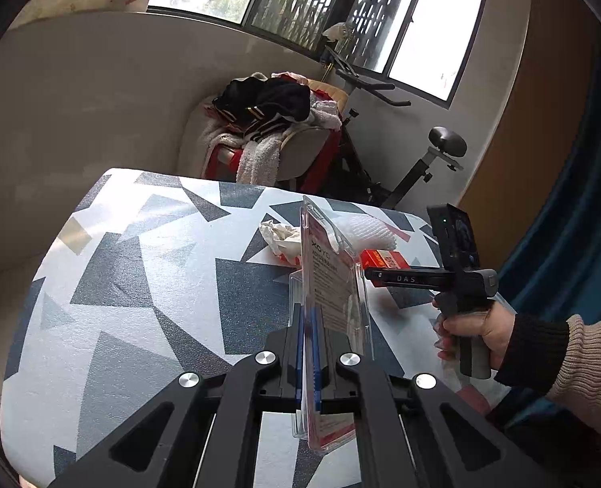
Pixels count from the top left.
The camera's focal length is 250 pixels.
Give me the direct distance from the surface at (300, 35) to the surface at (138, 314).
~180.7 centimeters

Give me the direct distance from the surface at (183, 146) to the surface at (383, 62).
~144.4 centimeters

Give me the direct distance from the surface at (183, 112) to the surface at (506, 250).
~146.9 centimeters

For this photo, is the surface at (183, 146) or the surface at (506, 250) closer to the camera?
the surface at (506, 250)

Guess how far the surface at (383, 62) is from the lens.
~133.3 centimeters

So how far away from us is the surface at (300, 35) in this picture?
~122.9 centimeters

Need depth of the surface at (138, 314) from the camera.
~22.0 centimeters

